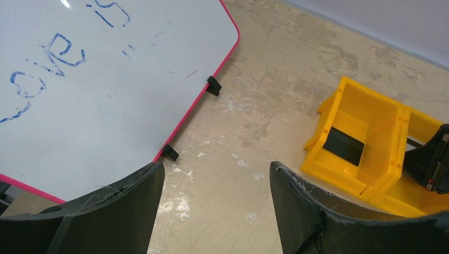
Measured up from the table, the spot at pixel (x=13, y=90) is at 16 cm.
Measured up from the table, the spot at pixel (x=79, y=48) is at 15 cm.
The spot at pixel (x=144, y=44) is 12 cm above the table.
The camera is 38 cm above the table.
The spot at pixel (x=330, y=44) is 0 cm above the table.
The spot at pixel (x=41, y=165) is 11 cm above the table.
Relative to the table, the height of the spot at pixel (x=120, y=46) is 13 cm.
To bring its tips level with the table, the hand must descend 24 cm.
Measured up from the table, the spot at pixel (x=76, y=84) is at 13 cm.
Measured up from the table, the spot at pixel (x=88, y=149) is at 9 cm.
